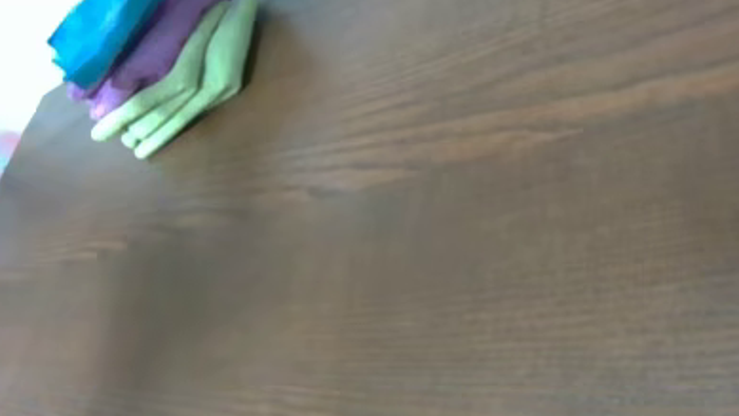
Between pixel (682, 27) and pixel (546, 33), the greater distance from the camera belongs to pixel (546, 33).
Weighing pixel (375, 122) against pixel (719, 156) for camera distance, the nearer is pixel (719, 156).
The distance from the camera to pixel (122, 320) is 54.3 centimetres.
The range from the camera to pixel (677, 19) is 29.5 centimetres.
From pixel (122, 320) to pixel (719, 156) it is 47.5 centimetres.
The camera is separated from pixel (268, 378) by 38.1 centimetres.
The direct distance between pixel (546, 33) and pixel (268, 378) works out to 26.5 centimetres.
